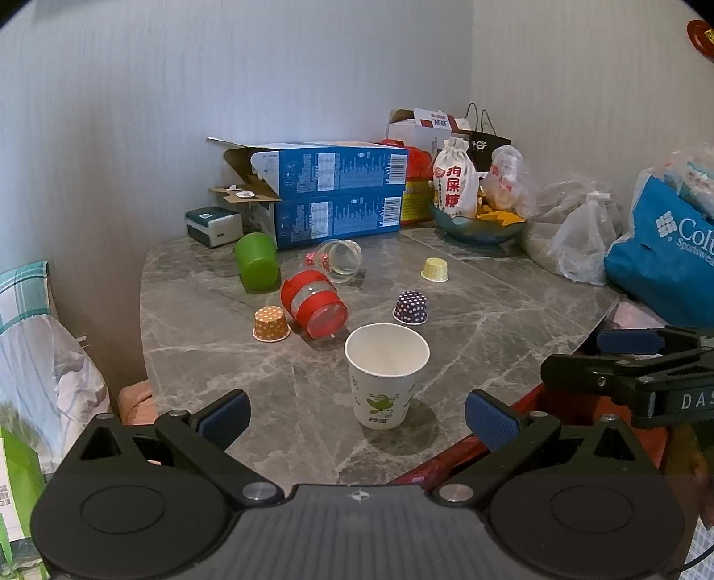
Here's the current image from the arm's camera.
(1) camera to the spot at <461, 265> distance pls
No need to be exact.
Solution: Its depth is about 24 inches.
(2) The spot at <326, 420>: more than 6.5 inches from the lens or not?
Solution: Yes.
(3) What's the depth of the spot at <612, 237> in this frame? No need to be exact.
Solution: 24 inches or so.
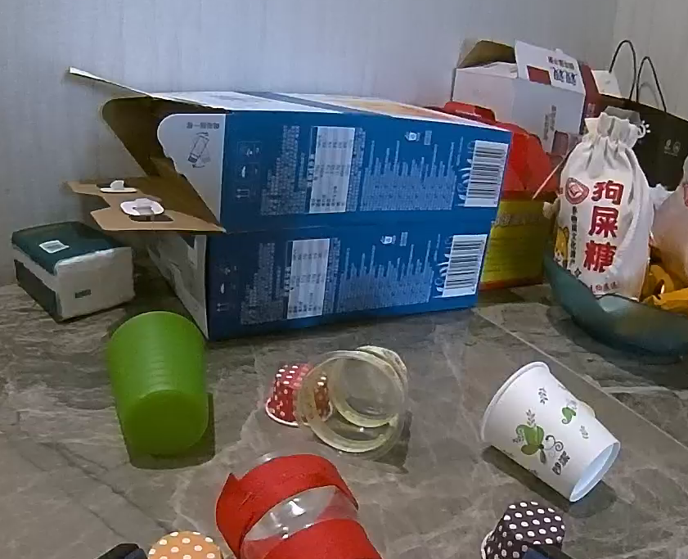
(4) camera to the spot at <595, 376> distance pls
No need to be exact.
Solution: Its depth is about 22 inches.
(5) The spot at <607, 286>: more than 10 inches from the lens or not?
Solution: Yes.
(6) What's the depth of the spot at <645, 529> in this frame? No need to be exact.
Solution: 14 inches or so.
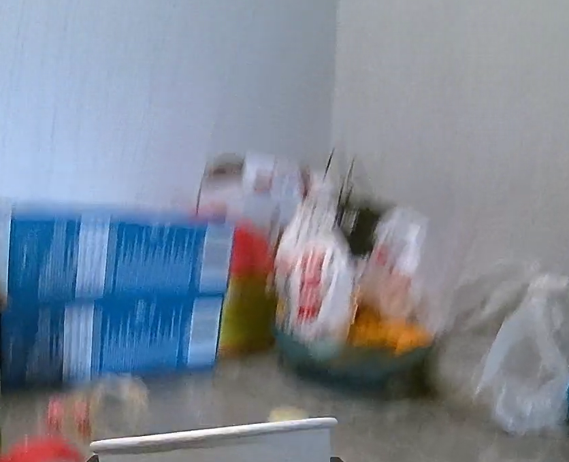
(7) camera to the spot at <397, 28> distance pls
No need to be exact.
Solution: Its depth is about 45 inches.
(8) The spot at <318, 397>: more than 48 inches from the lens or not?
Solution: No.
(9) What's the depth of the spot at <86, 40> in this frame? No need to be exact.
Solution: 31 inches or so.
